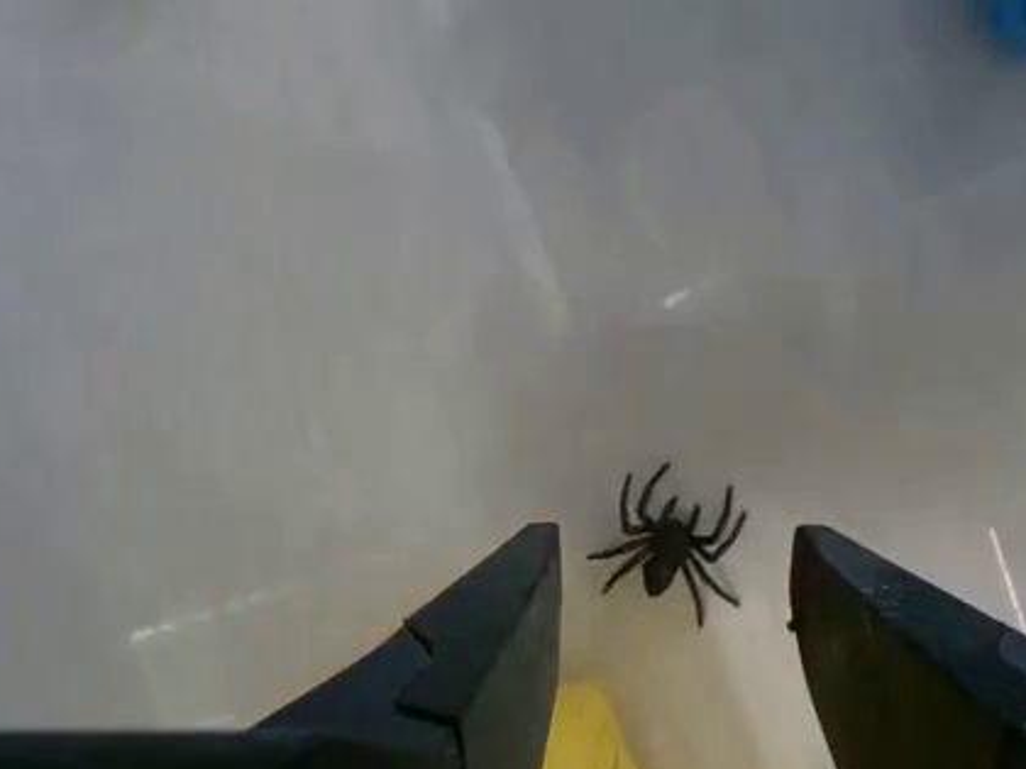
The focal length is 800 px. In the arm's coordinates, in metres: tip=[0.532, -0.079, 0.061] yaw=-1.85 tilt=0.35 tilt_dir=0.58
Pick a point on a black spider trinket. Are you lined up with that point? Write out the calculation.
Black spider trinket: pixel (670, 543)
Spot straight below the gripper: (742, 493)
Error right in the picture ≈ -0.015 m
Error up in the picture ≈ -0.010 m
Picture right, in the arm's axes = (cos(yaw), sin(yaw)) = (cos(-1.85), sin(-1.85)) = (-0.276, -0.961)
Picture up, in the arm's axes = (-sin(yaw), cos(yaw)) = (0.961, -0.276)
Move = error right * picture right + error up * picture up = -0.015 * (-0.276, -0.961) + (-0.010) * (0.961, -0.276) = (-0.005, 0.017) m
New position = tip + move = (0.532, -0.079) + (-0.005, 0.017) = (0.527, -0.062) m
Distance to move = sqrt((-0.005)^2 + 0.017^2) = 0.018 m
Lined up (within 0.02 m)? 0.018 < 0.02, so yes
